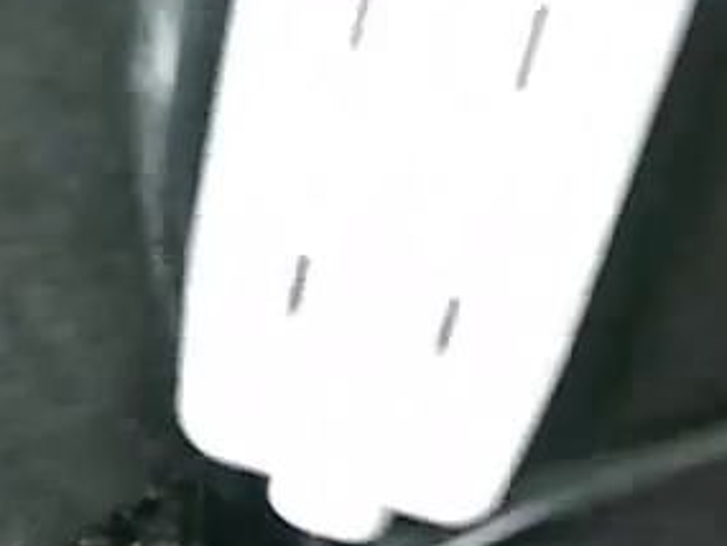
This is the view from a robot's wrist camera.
In camera coordinates, point <707, 419> has a depth of 12 cm.
The z-distance from the camera to the white socket at pixel <419, 200> is 11 cm.
Looking through the camera, point <177, 330> is about 12 cm away.
In camera coordinates, point <707, 44> has a depth of 11 cm.
Point <304, 3> lies at roughly 10 cm from the camera.
